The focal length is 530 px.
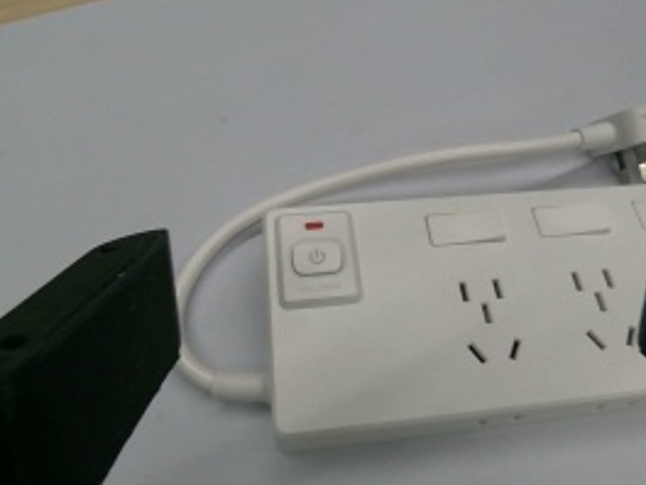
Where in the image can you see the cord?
(368, 172)

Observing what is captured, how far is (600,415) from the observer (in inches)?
7.46

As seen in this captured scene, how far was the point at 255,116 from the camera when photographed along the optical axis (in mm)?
263

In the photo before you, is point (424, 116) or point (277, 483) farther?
point (424, 116)

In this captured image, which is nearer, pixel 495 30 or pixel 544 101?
pixel 544 101

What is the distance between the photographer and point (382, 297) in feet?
0.616

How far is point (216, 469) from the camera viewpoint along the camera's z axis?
18.4cm

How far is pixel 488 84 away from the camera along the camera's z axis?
0.276 metres

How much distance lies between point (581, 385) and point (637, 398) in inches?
0.86

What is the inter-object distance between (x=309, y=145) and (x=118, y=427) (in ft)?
0.625

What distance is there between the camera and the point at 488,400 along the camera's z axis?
169mm

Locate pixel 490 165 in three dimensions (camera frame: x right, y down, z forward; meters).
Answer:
(0.081, -0.037, 0.248)

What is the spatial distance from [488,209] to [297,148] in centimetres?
9.6

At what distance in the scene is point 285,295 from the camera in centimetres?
18.8

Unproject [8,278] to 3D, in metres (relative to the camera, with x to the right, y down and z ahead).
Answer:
(-0.123, 0.014, 0.221)

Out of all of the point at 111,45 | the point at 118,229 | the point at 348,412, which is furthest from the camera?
the point at 111,45

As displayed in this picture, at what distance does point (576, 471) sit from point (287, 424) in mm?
105

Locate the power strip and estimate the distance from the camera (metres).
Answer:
[517,312], 0.184 metres

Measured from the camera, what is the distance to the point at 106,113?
0.864 ft
